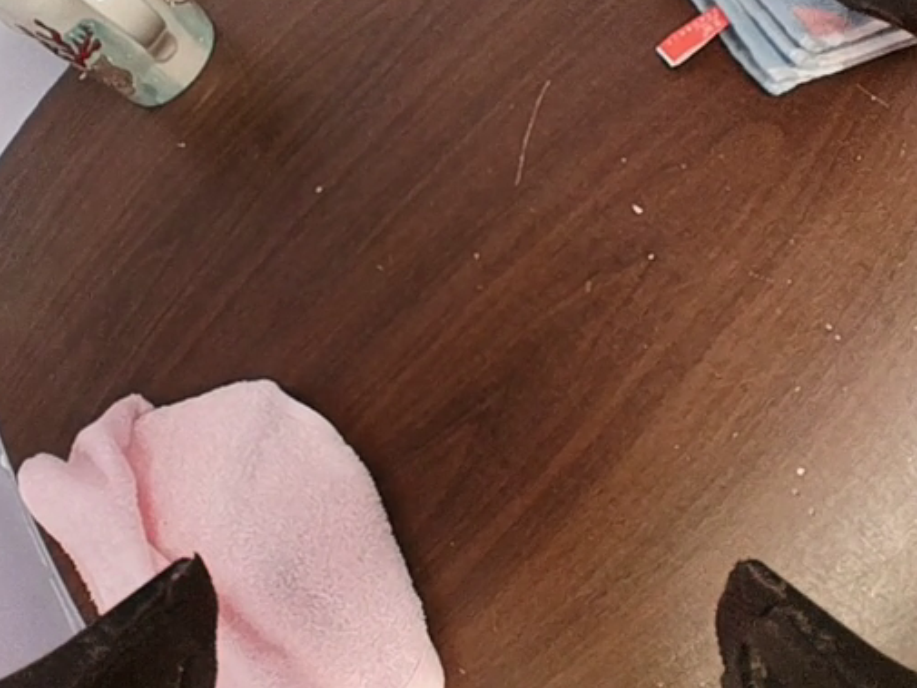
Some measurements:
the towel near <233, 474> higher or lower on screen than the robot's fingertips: Higher
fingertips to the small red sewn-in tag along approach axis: 8 inches
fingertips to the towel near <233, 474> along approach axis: 5 inches
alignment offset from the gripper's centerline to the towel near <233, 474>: Left by 4 inches; down by 4 inches
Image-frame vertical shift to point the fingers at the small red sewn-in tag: Up
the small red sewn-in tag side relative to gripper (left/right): Right
